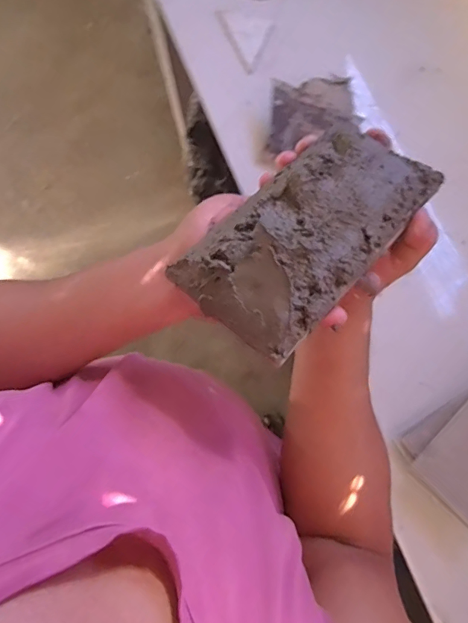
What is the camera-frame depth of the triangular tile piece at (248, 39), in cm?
76.6
